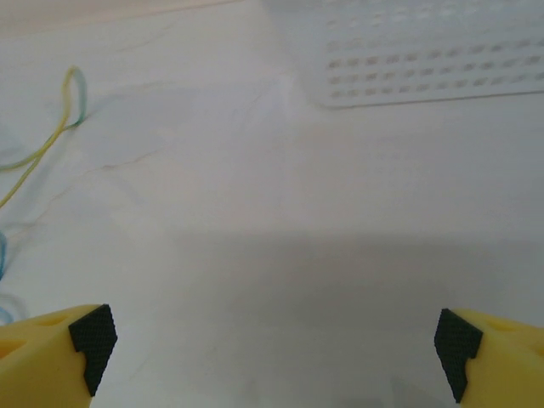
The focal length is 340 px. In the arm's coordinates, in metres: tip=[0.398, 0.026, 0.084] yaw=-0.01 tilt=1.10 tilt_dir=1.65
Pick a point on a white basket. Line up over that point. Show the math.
White basket: pixel (361, 51)
Spot straight below the gripper: (301, 368)
Gap right in the picture ≈ 0.046 m
Gap up in the picture ≈ 0.144 m
Picture right, in the arm's axes = (cos(yaw), sin(yaw)) = (cos(-0.01), sin(-0.01)) = (1.000, -0.010)
Picture up, in the arm's axes = (-sin(yaw), cos(yaw)) = (0.010, 1.000)
Move = gap right × picture right + gap up × picture up = 0.046 × (1.000, -0.010) + 0.144 × (0.010, 1.000) = (0.047, 0.144) m
Target = tip + move = (0.398, 0.026) + (0.047, 0.144) = (0.445, 0.170) m
Length of the move = √(0.047² + 0.144²) = 0.151 m
Lined up before the move (within 0.02 m)? 0.151 ≥ 0.02, so no
